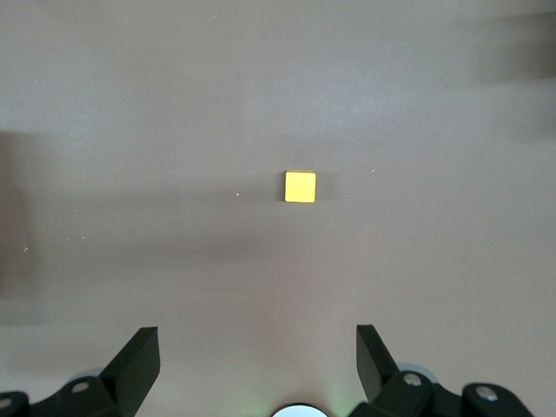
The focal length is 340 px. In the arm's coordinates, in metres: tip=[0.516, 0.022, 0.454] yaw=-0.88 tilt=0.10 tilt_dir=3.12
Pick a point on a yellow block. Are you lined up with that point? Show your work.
Yellow block: at (300, 182)
Where the gripper would land: (287, 197)
Error right in the picture ≈ 0.021 m
Error up in the picture ≈ 0.027 m
Picture right, in the arm's axes = (cos(yaw), sin(yaw)) = (cos(-0.88), sin(-0.88)) = (0.637, -0.771)
Picture up, in the arm's axes = (-sin(yaw), cos(yaw)) = (0.771, 0.637)
Move = error right × picture right + error up × picture up = 0.021 × (0.637, -0.771) + 0.027 × (0.771, 0.637) = (0.034, 0.001) m
Target = tip + move = (0.516, 0.022) + (0.034, 0.001) = (0.550, 0.023) m
Length of the move = √(0.034² + 0.001²) = 0.034 m
Lined up (within 0.02 m)? 0.034 ≥ 0.02, so no
